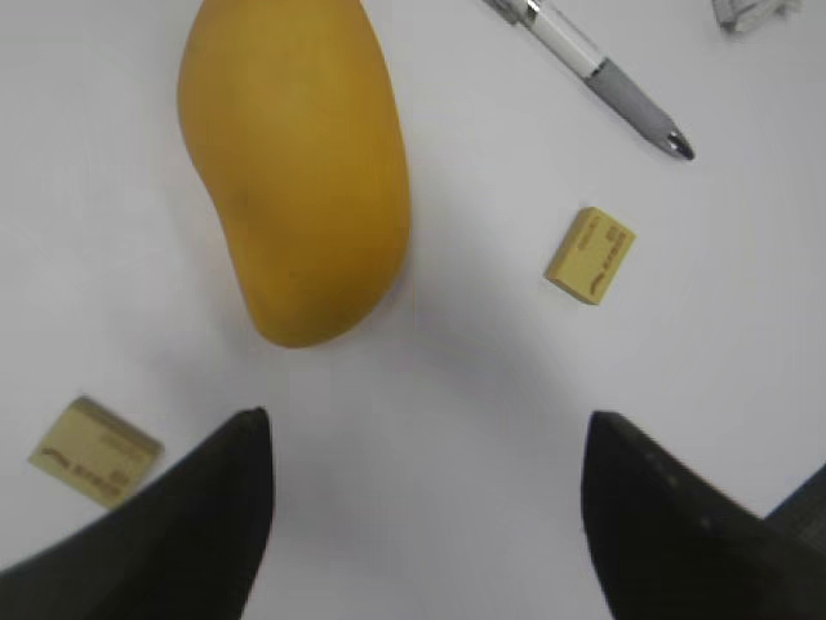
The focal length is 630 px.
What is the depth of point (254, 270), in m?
0.185
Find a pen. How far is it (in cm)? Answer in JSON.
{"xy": [546, 29], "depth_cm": 23.7}
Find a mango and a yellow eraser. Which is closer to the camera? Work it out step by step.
Mango: at (288, 113), depth ≈ 17.0 cm
Yellow eraser: at (598, 242), depth ≈ 23.8 cm
Depths: 17.0 < 23.8
Answer: mango
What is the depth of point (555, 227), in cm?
24.6
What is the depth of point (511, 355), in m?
0.243
